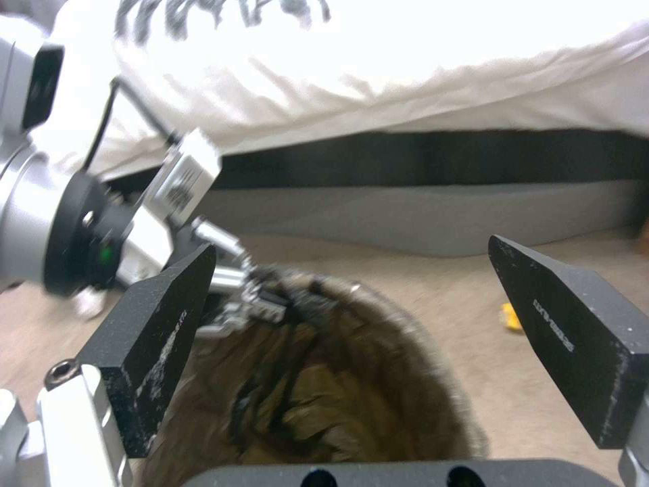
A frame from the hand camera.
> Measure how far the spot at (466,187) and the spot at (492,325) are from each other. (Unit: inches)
Approximately 14.4 in
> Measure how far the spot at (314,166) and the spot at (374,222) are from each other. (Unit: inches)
Approximately 9.6 in
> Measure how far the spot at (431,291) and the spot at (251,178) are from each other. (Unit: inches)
Approximately 25.0 in
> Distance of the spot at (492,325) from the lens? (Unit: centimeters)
Approximately 91.4 cm
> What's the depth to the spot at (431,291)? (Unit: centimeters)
Approximately 99.6 cm
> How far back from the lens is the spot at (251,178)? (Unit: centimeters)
Approximately 108.5 cm
